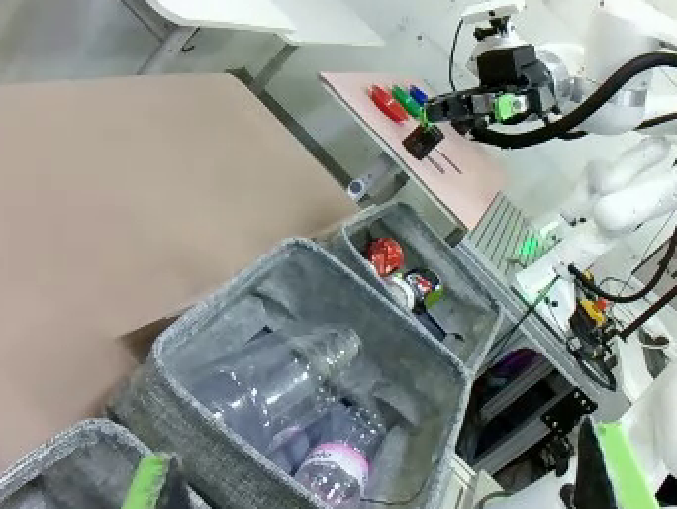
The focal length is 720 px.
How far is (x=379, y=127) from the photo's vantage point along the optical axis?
1928 millimetres

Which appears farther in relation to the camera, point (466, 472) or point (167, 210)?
point (466, 472)

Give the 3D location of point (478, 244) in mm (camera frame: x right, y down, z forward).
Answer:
(407, -29, 2068)

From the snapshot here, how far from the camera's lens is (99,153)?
2.309 feet

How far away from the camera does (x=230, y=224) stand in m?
0.789

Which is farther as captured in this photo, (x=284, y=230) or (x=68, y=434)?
(x=284, y=230)

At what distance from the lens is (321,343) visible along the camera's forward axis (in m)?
0.692

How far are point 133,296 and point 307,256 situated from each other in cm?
17.0

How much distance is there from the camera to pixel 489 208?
2303 millimetres

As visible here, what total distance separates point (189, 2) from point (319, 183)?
1.492 feet

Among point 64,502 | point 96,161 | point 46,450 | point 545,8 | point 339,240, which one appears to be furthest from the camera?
point 545,8

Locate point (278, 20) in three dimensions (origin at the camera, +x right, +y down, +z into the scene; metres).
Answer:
(-0.138, -0.528, 1.565)

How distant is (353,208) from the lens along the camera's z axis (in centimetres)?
109.0

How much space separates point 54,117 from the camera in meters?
0.686

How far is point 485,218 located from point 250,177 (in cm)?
152.5

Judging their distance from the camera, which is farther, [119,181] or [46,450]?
[119,181]

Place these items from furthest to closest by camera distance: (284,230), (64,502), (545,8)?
(545,8) → (284,230) → (64,502)

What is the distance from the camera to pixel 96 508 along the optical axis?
1.266ft

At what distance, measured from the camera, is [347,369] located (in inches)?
27.45

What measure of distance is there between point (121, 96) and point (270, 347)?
36.7cm

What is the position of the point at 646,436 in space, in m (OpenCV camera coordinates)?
(0.389, 0.230, 0.833)

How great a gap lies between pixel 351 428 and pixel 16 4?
1918 mm

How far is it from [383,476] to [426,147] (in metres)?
1.535
